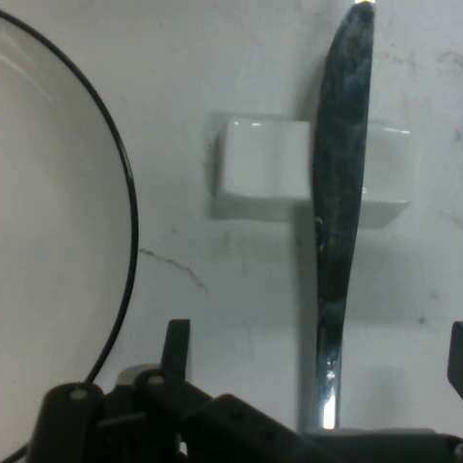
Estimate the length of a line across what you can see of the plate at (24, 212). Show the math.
True span ≈ 14.9 cm
Edges: (24, 24), (24, 443)
Span in pixels = 443 - 24 = 419 px
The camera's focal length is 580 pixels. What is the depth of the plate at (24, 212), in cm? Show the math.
Distance = focal length × true span / span in pixels = 580 × 14.9 / 419 = 20.6 cm
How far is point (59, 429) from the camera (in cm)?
10.6
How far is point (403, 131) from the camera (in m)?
0.218
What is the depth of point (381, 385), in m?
0.222
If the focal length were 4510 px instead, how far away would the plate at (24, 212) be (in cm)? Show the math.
Distance = focal length × true span / span in pixels = 4510 × 14.9 / 419 = 160.4 cm
